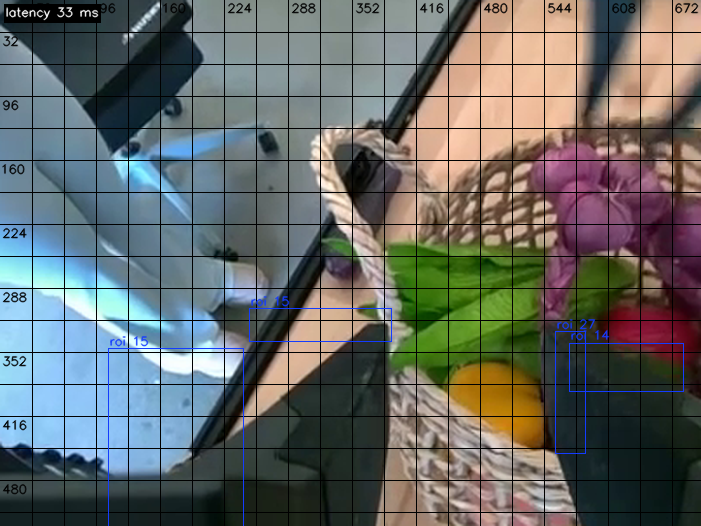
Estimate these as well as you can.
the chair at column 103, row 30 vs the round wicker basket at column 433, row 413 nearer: the round wicker basket
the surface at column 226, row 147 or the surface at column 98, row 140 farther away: the surface at column 226, row 147
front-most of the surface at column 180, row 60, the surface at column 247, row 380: the surface at column 247, row 380
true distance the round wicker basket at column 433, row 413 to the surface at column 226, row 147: 169 cm
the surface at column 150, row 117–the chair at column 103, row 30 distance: 20 cm
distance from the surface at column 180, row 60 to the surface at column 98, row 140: 30 cm
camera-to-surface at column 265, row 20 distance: 212 cm
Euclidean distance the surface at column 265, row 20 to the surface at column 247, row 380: 187 cm
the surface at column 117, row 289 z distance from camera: 117 cm
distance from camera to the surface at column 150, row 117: 128 cm
